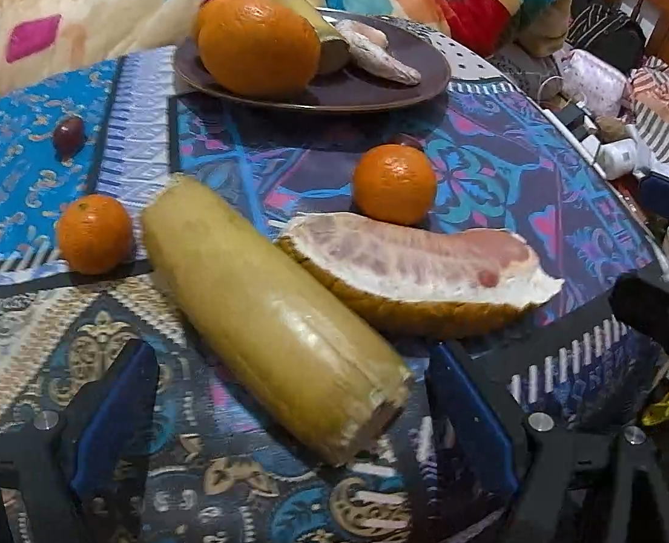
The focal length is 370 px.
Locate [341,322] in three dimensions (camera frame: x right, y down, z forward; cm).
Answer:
(0.2, 1.4, 9.9)

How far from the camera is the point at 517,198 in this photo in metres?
0.191

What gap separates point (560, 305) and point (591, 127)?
652 mm

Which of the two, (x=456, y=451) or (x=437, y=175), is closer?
(x=456, y=451)

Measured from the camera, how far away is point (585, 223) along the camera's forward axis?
189mm

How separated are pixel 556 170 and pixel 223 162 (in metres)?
0.212

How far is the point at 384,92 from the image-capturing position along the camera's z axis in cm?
21.6

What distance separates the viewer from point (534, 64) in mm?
615

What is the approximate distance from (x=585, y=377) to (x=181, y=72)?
0.265 m

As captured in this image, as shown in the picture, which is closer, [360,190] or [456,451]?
[456,451]

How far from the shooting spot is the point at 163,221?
11.3 cm

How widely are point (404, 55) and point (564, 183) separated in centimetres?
15.4

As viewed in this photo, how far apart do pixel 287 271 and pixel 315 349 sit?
1.00 inches

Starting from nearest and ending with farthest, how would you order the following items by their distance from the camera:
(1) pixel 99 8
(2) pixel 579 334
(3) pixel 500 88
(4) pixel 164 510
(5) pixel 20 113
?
(4) pixel 164 510, (2) pixel 579 334, (5) pixel 20 113, (3) pixel 500 88, (1) pixel 99 8

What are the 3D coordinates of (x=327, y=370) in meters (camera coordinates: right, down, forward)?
(-0.001, 0.024, 0.090)

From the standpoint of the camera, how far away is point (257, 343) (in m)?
0.095

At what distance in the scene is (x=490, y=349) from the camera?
0.436ft

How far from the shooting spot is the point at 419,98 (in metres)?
0.189

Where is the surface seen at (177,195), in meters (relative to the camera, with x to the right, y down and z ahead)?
(-0.054, -0.026, 0.118)

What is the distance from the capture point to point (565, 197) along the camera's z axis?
7.86 inches

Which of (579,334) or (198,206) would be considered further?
(579,334)

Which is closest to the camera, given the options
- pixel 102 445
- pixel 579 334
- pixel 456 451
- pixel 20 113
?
pixel 102 445

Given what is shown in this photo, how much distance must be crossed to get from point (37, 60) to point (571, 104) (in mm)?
917
